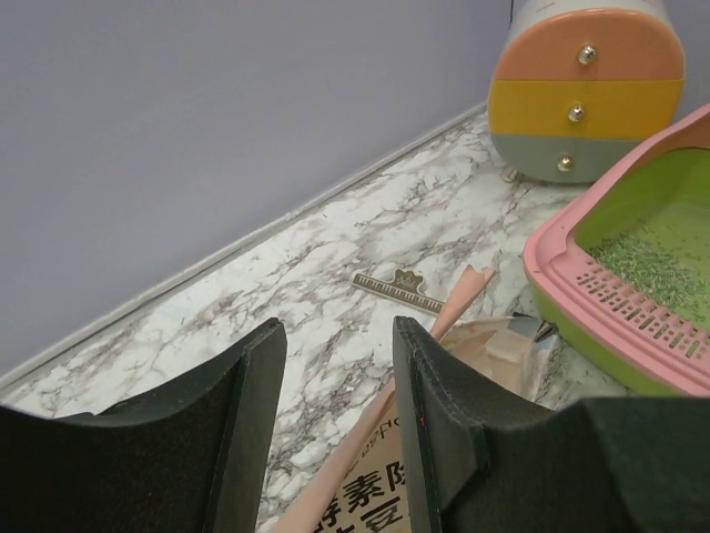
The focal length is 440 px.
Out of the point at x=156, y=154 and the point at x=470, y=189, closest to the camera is the point at x=156, y=154.
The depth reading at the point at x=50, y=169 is 51 centimeters.
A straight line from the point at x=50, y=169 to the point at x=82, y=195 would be 5 centimeters long.
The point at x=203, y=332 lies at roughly 59 centimeters from the camera.
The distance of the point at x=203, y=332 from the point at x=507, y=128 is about 52 centimeters.
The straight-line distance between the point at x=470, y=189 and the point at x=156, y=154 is 47 centimeters.
